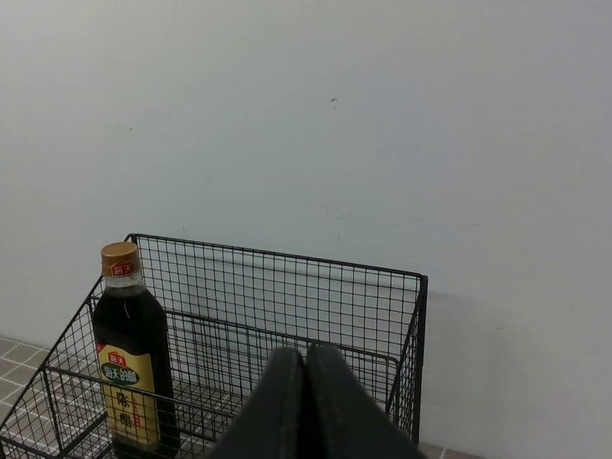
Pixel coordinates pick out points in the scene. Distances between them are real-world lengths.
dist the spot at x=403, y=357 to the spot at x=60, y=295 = 597 mm
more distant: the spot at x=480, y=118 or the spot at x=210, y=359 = the spot at x=210, y=359
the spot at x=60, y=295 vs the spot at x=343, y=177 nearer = the spot at x=343, y=177
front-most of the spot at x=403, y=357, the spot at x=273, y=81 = the spot at x=403, y=357
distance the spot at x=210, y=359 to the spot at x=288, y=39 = 438 mm
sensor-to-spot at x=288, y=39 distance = 596 mm
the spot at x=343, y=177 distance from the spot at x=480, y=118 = 151 mm
